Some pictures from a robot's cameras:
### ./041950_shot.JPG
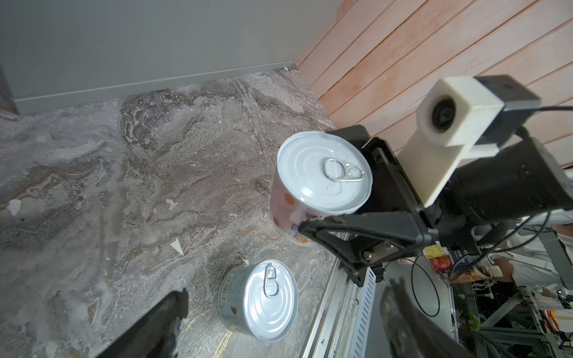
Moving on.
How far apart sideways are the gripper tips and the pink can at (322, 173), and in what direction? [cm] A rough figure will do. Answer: For the pink can at (322, 173): 3 cm right.
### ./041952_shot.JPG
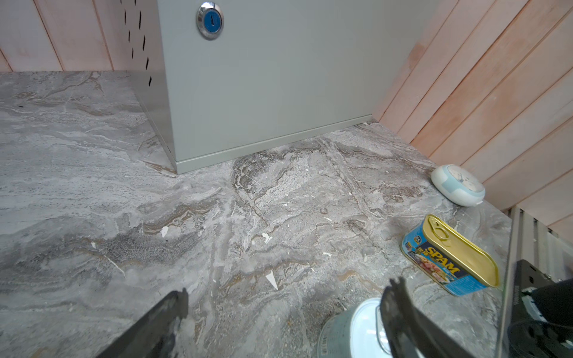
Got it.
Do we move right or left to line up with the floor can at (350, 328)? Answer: Right for the floor can at (350, 328).
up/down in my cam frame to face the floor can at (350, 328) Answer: Down, in the image.
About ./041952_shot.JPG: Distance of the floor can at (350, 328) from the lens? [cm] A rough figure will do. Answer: Maybe 16 cm.
